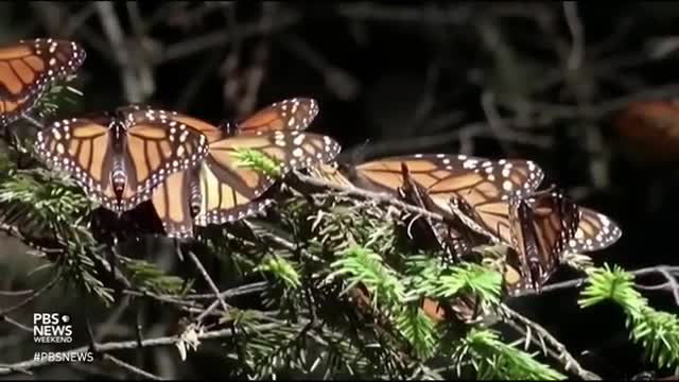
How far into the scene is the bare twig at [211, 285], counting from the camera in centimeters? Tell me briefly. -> Estimated at 70.0 cm.
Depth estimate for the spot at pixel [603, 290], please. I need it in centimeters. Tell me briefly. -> Around 62.5 cm.
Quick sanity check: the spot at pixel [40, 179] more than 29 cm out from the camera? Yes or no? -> Yes
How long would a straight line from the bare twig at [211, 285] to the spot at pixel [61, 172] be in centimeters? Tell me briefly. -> Best guess: 6.8 cm.
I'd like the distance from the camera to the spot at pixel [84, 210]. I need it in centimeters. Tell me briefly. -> Estimated at 66.5 cm.
